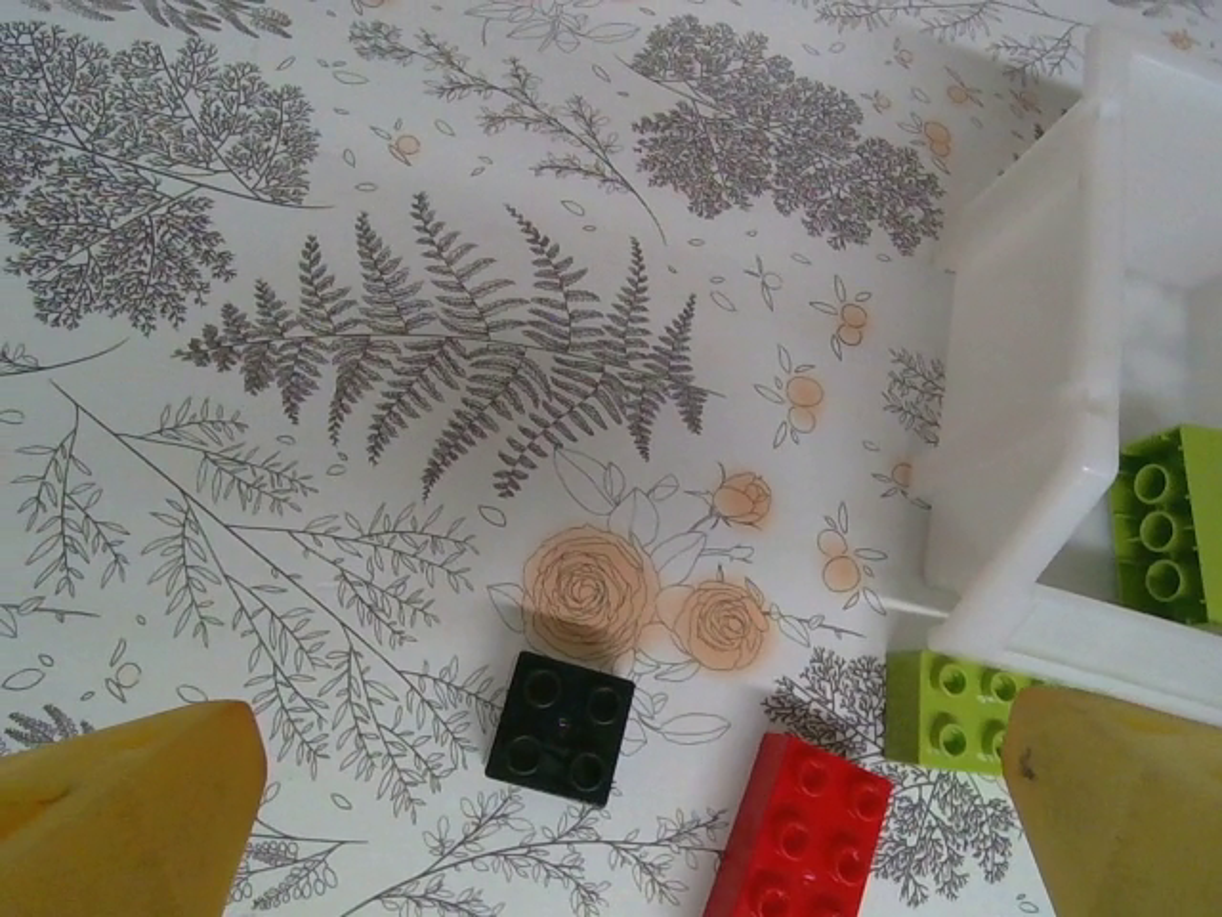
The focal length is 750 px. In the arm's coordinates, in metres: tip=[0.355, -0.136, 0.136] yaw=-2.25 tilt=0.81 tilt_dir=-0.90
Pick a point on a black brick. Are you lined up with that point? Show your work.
Black brick: at (562, 726)
Spot straight below the gripper: (541, 723)
Error right in the picture: about 0.005 m
Error up in the picture: about -0.001 m
Picture right, in the arm's axes = (cos(yaw), sin(yaw)) = (cos(-2.25), sin(-2.25)) = (-0.628, -0.778)
Picture up, in the arm's axes = (-sin(yaw), cos(yaw)) = (0.778, -0.628)
Move = error right * picture right + error up * picture up = 0.005 * (-0.628, -0.778) + (-0.001) * (0.778, -0.628) = (-0.004, -0.003) m
Goal = tip + move = (0.355, -0.136) + (-0.004, -0.003) = (0.351, -0.139) m
Length of the move = sqrt((-0.004)^2 + (-0.003)^2) = 0.005 m
Lined up (within 0.02 m)? 0.005 < 0.02, so yes
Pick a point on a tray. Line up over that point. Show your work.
Tray: at (1032, 344)
Spot straight below the gripper: (541, 723)
Error right in the picture: about 0.129 m
Error up in the picture: about 0.098 m
Picture right, in the arm's axes = (cos(yaw), sin(yaw)) = (cos(-2.25), sin(-2.25)) = (-0.628, -0.778)
Picture up, in the arm's axes = (-sin(yaw), cos(yaw)) = (0.778, -0.628)
Move = error right * picture right + error up * picture up = 0.129 * (-0.628, -0.778) + 0.098 * (0.778, -0.628) = (-0.005, -0.162) m
Goal = tip + move = (0.355, -0.136) + (-0.005, -0.162) = (0.350, -0.298) m
Length of the move = sqrt((-0.005)^2 + (-0.162)^2) = 0.162 m
Lined up to begin with (within 0.02 m)? 0.162 >= 0.02, so no
